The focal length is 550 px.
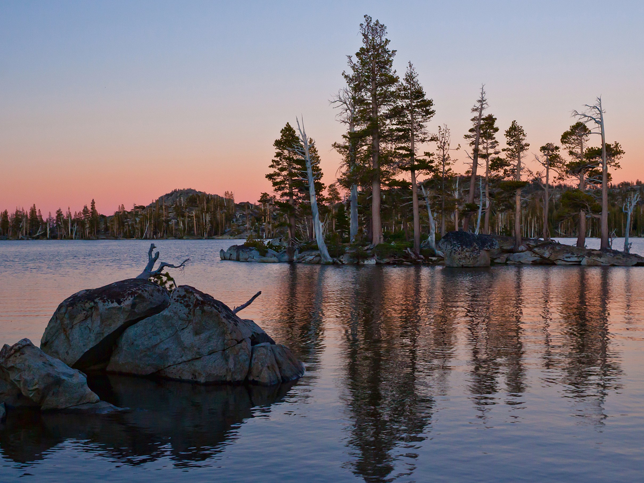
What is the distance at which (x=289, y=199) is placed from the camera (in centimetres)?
7006

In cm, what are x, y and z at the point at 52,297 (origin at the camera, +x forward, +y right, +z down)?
(2627, -1279, 268)

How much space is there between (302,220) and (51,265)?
33.5m

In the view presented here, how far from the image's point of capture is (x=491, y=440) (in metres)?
8.30

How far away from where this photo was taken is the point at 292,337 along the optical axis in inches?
663

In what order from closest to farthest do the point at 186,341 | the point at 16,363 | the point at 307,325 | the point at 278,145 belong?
the point at 16,363, the point at 186,341, the point at 307,325, the point at 278,145

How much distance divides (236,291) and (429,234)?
33222 millimetres

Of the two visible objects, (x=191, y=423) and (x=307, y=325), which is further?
(x=307, y=325)

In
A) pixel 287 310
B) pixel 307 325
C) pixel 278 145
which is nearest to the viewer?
pixel 307 325

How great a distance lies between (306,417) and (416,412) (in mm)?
1933

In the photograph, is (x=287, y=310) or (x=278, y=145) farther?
(x=278, y=145)

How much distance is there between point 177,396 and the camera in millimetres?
11081

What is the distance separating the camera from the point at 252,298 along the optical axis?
13.9m

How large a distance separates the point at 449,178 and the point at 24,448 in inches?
2357

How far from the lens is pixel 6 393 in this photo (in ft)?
33.7

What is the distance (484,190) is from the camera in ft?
228

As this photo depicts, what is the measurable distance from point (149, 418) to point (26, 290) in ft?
77.7

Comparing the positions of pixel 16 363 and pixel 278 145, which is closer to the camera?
pixel 16 363

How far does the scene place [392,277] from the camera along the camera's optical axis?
39.1 metres

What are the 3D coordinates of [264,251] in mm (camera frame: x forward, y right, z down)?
(64950, -6816, 1158)

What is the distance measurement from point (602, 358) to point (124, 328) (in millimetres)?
11921

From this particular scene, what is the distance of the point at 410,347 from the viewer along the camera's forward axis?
50.3 feet

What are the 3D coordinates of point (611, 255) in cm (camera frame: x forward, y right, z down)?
(5140, 2720, 135)
